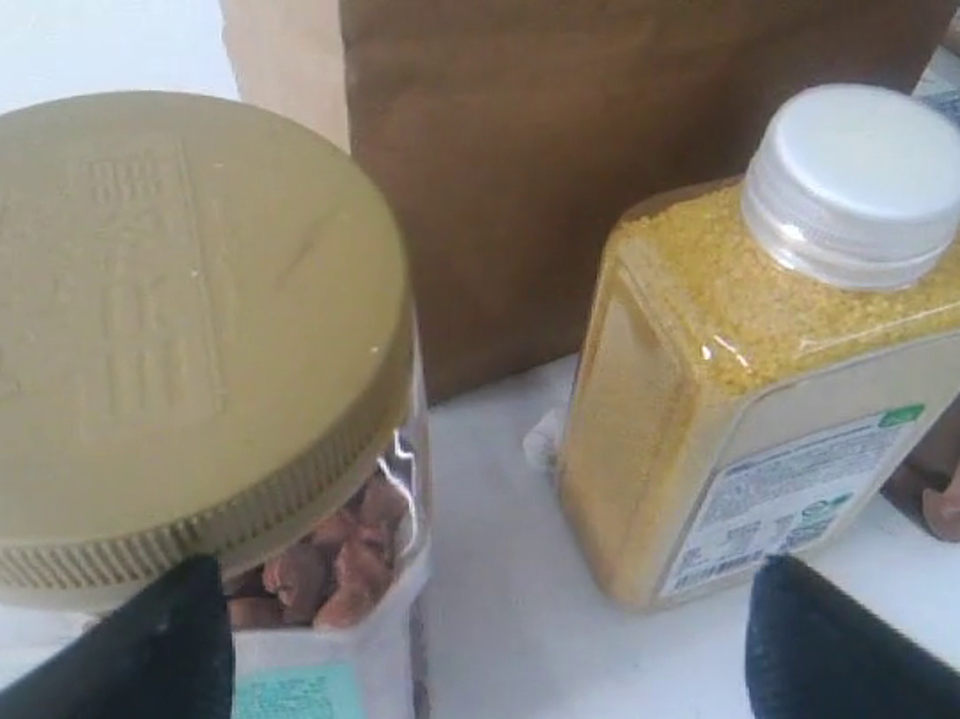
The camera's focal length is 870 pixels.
Query: What left-right and up-down translation of the end effector aligns it with the labelled yellow bottle, leaving depth alone? Answer in a sentence.
Result: Aiming the tool tip at the labelled yellow bottle without moving forward requires 6.1 cm right and 2.4 cm up.
Query: Is the gap between the fingertips and the bag near (510, 123) smaller than 21 cm?
Result: yes
Query: Looking down the gripper's axis, how far ahead of the tips is the labelled yellow bottle? Answer in a sentence.
Result: The approach-axis offset between the TCP and the labelled yellow bottle is 6.7 cm.
